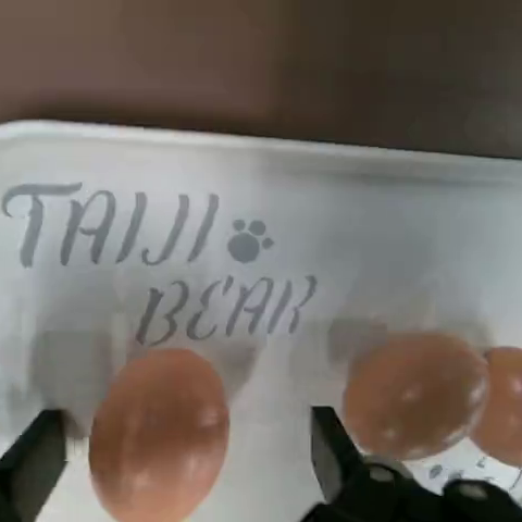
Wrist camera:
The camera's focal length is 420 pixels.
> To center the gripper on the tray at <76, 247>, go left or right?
Left
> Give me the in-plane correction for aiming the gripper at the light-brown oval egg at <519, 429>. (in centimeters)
Right by 13.5 centimeters, down by 1.6 centimeters
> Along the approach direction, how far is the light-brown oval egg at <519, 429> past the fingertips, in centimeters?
1.7 centimeters
